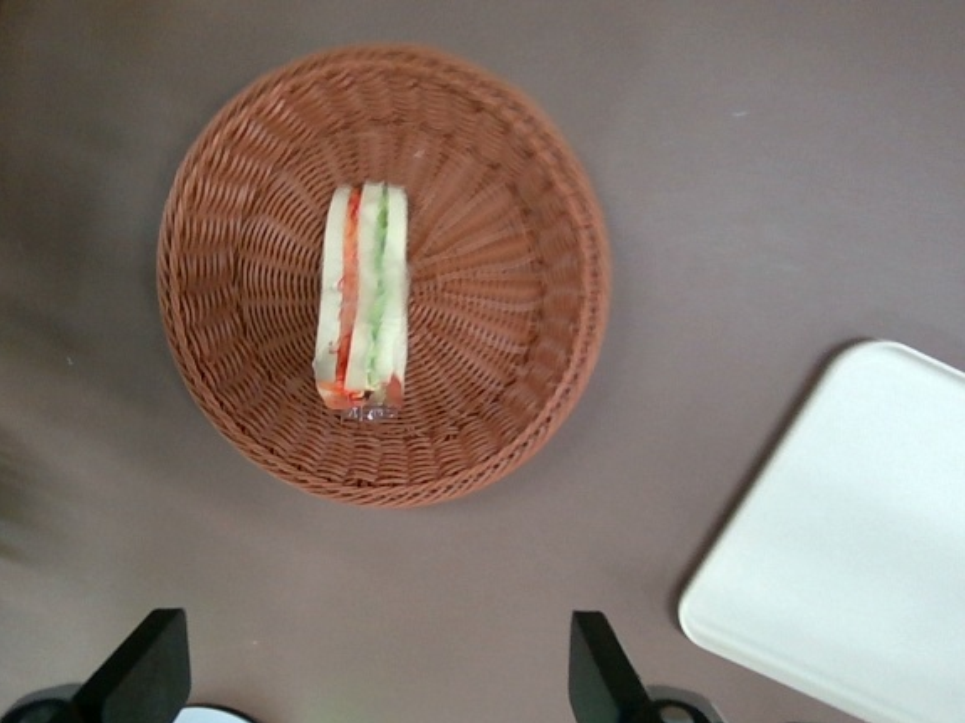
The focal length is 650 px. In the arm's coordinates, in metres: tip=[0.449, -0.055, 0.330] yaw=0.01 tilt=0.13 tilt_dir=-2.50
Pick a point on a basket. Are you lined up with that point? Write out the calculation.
Basket: at (507, 235)
Spot straight below the gripper: (460, 376)
Gap right in the picture ≈ 0.032 m
Gap up in the picture ≈ 0.098 m
Picture right, in the arm's axes = (cos(yaw), sin(yaw)) = (cos(0.01), sin(0.01)) = (1.000, 0.010)
Picture up, in the arm's axes = (-sin(yaw), cos(yaw)) = (-0.010, 1.000)
Move = gap right × picture right + gap up × picture up = 0.032 × (1.000, 0.010) + 0.098 × (-0.010, 1.000) = (0.031, 0.098) m
Goal = tip + move = (0.449, -0.055) + (0.031, 0.098) = (0.480, 0.043) m
Length of the move = √(0.031² + 0.098²) = 0.103 m
Lined up (within 0.02 m)? 0.103 ≥ 0.02, so no
